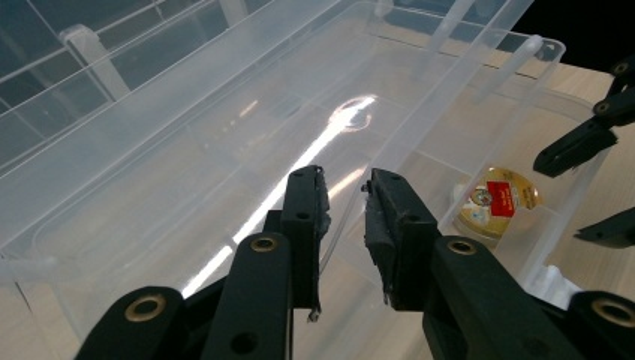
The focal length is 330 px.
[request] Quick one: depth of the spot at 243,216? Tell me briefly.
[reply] Estimated at 292 mm.
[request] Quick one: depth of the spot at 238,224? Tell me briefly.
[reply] Estimated at 289 mm.
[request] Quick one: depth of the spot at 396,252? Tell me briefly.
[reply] Estimated at 79 mm.
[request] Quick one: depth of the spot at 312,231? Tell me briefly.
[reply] Estimated at 77 mm.
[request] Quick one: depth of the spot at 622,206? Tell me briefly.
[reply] Estimated at 283 mm.
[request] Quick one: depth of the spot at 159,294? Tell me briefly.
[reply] Estimated at 62 mm.
